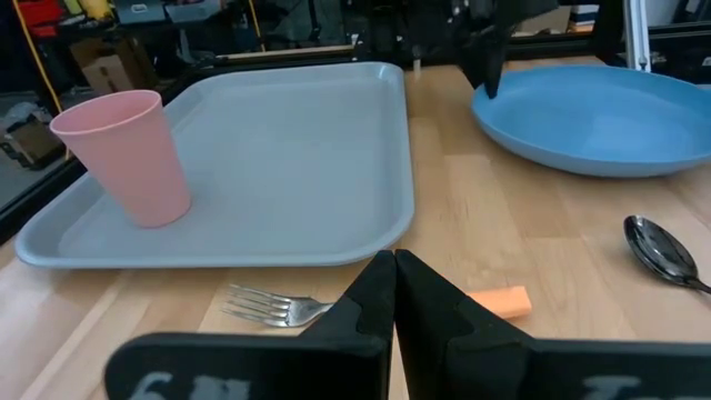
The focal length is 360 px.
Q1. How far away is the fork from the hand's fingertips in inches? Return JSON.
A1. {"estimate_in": 6.4}

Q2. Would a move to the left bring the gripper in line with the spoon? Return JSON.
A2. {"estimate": false}

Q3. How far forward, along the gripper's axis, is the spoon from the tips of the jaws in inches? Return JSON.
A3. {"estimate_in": 4.8}

